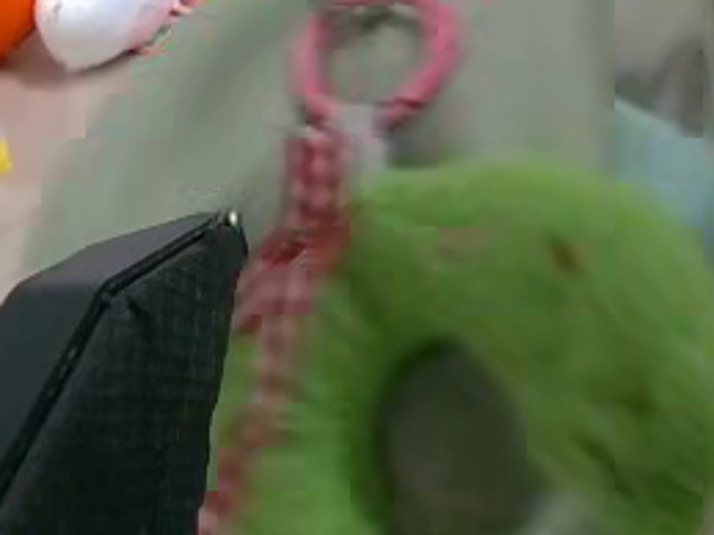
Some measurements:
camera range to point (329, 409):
14 centimeters
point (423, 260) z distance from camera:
13 centimeters
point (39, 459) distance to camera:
7 centimeters
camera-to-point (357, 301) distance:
13 centimeters
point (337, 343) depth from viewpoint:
14 centimeters
